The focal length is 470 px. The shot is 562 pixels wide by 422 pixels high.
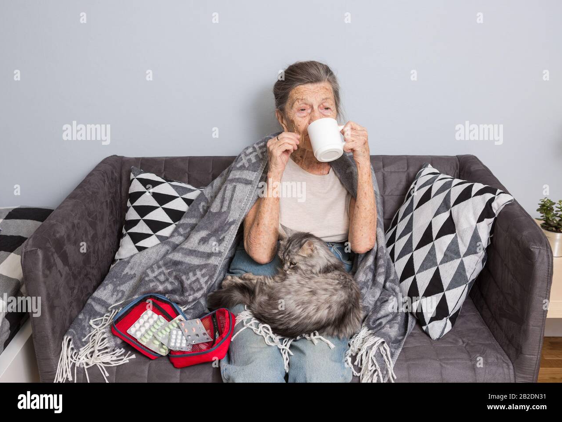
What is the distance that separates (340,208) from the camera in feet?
6.26

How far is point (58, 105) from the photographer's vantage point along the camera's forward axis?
2303 mm

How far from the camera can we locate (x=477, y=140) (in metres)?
2.31

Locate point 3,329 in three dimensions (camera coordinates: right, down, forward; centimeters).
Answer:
(-96, 41, 163)

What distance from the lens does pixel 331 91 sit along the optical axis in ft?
6.00

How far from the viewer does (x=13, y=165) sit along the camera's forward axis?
7.93 ft

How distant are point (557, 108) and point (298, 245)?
1519mm

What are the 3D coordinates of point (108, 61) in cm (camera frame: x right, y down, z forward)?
(-82, -71, 224)

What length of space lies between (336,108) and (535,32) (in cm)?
107

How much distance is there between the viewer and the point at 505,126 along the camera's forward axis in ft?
7.50

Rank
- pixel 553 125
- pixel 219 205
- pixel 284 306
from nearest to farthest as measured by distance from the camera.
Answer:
pixel 284 306, pixel 219 205, pixel 553 125

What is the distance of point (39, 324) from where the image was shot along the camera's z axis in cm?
153

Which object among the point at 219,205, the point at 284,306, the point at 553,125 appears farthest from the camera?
the point at 553,125

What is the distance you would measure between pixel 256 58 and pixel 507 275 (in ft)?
4.71

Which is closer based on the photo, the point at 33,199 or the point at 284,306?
the point at 284,306

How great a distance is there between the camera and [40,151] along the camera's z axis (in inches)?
93.9

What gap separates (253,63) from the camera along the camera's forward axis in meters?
2.22

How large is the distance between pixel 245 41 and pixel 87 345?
1.47 m

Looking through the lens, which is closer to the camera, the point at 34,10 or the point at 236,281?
the point at 236,281

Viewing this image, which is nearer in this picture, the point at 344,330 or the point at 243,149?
the point at 344,330

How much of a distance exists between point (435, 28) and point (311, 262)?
1.30 m

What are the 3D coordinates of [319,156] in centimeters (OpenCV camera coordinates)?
(13, -18, 157)

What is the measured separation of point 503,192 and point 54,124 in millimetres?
2070
